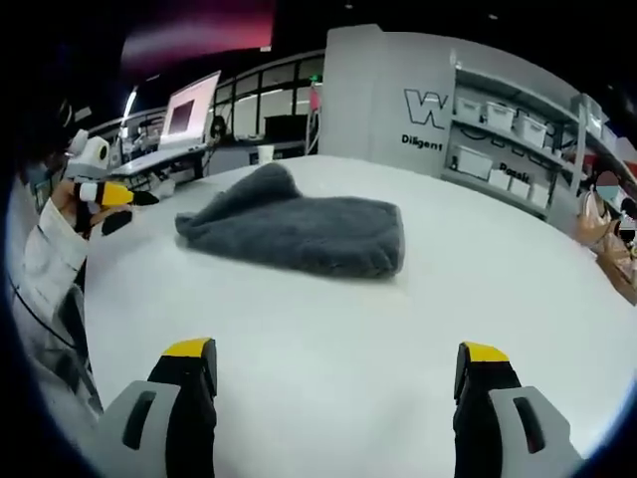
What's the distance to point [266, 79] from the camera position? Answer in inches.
Roughly 125.0 inches.
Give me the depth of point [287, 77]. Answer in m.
The depth is 2.984 meters.
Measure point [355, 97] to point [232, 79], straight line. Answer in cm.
367.6 centimeters or so.
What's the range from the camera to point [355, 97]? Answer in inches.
About 87.3 inches from the camera.
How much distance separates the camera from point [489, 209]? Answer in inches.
Its depth is about 22.9 inches.
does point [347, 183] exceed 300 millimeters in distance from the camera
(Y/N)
Y
